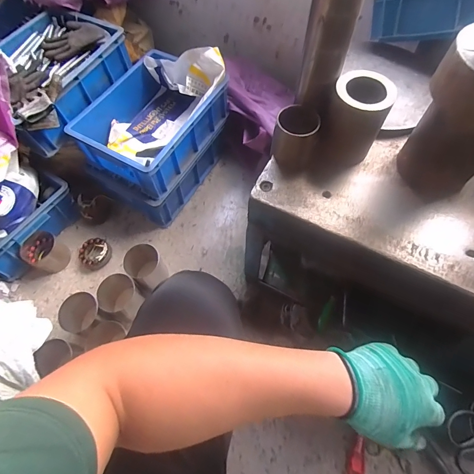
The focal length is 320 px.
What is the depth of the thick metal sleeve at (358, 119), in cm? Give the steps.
Edges: (376, 72), (326, 165)
Real size ~ 17.6 cm
Size in pixels = sqrt((376 - 326)**2 + (165 - 72)**2) = 106 px
Distance = focal length * real size / size in pixels = 320 * 17.6 / 106 = 53.1 cm
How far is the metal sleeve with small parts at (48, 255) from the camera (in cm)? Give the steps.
Edges: (27, 239), (64, 269)
Real size ~ 14.2 cm
Size in pixels = sqrt((64 - 27)**2 + (269 - 239)**2) = 48 px
Distance = focal length * real size / size in pixels = 320 * 14.2 / 48 = 94.7 cm
